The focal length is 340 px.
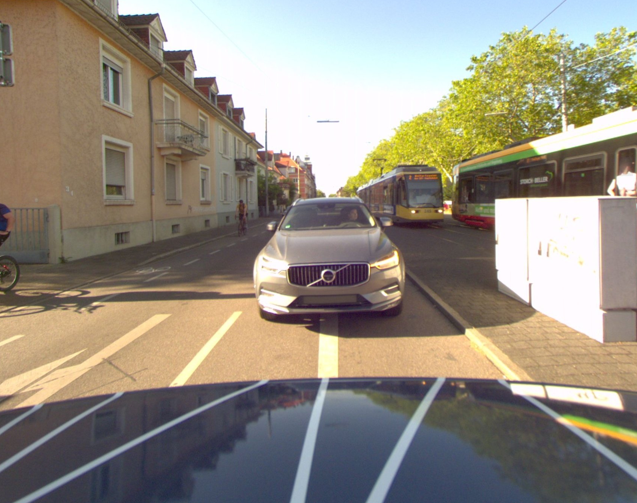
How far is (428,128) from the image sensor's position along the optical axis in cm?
3910

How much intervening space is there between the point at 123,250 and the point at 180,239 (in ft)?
13.5

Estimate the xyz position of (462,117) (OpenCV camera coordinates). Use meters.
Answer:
(11.21, -10.44, 25.36)

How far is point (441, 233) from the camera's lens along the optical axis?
15.2 meters

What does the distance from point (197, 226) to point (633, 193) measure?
58.2 feet

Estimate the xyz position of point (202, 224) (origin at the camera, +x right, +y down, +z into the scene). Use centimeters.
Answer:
(-658, -161, 1954)

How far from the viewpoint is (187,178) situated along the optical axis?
1740cm

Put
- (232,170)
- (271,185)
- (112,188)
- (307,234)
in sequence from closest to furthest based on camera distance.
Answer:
(307,234), (112,188), (232,170), (271,185)

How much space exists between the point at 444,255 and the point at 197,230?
1376cm

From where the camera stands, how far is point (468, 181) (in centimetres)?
1609

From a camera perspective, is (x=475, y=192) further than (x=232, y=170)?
No

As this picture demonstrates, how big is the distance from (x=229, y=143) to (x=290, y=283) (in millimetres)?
22941

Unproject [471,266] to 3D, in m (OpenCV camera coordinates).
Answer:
(3.49, 0.31, 7.88)

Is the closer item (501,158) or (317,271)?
(317,271)

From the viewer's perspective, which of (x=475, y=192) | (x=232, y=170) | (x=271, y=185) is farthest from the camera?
(x=271, y=185)

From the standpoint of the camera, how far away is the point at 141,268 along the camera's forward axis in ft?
32.6

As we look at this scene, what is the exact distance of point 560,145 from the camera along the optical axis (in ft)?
31.1

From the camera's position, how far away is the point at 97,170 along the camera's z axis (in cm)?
1070

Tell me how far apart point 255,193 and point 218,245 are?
61.8ft

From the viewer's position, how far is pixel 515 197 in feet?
44.4

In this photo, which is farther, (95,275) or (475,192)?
(475,192)

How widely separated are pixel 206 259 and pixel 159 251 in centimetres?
250

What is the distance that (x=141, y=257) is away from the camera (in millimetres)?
11196
